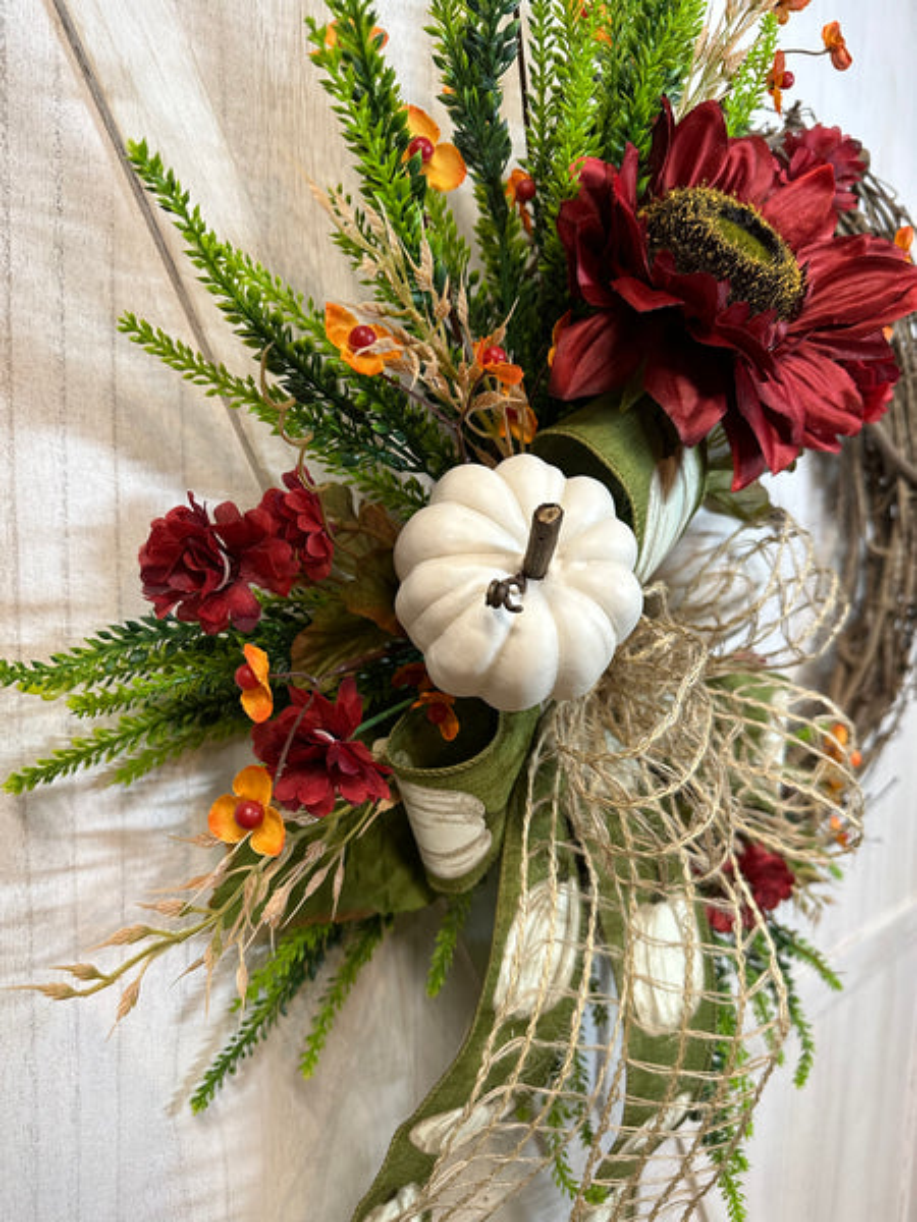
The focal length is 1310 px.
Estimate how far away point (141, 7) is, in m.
0.504
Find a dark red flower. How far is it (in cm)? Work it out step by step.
Pixel: (214, 565)
Opposite edges: (141, 565), (296, 563)
Size in the image = √((296 − 141)² + (565 − 563)²) = 155 px
Real size ≈ 5.4 cm
Distance = focal length × real size / size in the image = 1310 × 5.4 / 155 = 45.6 cm
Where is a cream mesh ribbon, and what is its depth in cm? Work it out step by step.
Pixel: (644, 893)
Opposite edges: (486, 1216), (785, 520)
Size in the image = √((785 − 486)² + (1216 − 520)²) = 758 px
Real size ≈ 32.9 cm
Distance = focal length × real size / size in the image = 1310 × 32.9 / 758 = 56.9 cm
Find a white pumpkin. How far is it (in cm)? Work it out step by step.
Pixel: (545, 605)
Opposite edges: (475, 465), (557, 699)
Size in the image = √((557 − 475)² + (699 − 465)²) = 248 px
Real size ≈ 9.0 cm
Distance = focal length × real size / size in the image = 1310 × 9.0 / 248 = 47.5 cm
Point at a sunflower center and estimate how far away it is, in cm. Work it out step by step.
Pixel: (728, 247)
Opposite edges: (655, 200), (801, 296)
Size in the image = √((801 − 655)² + (296 − 200)²) = 175 px
Real size ≈ 6.8 cm
Distance = focal length × real size / size in the image = 1310 × 6.8 / 175 = 50.9 cm
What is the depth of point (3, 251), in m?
0.483
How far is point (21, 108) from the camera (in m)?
0.484
